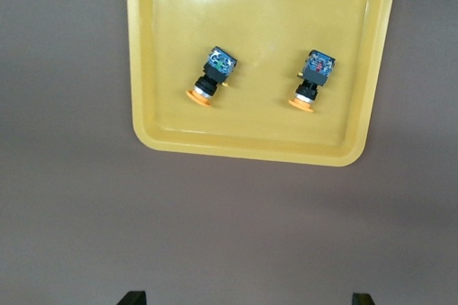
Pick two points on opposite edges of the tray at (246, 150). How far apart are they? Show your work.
Physical span ≈ 33.3 cm
Edges: (129, 44), (379, 67)
Apparent span = √((379 − 129)² + (67 − 44)²) = 251 px
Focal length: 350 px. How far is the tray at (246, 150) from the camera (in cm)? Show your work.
Depth = focal length × physical span ÷ apparent span = 350 × 33.3 ÷ 251 = 46.4 cm
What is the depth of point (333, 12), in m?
0.465
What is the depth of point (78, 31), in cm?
47.5
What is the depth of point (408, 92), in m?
0.500
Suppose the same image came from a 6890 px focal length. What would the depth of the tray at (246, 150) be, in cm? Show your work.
Depth = focal length × physical span ÷ apparent span = 6890 × 33.3 ÷ 251 = 914.1 cm
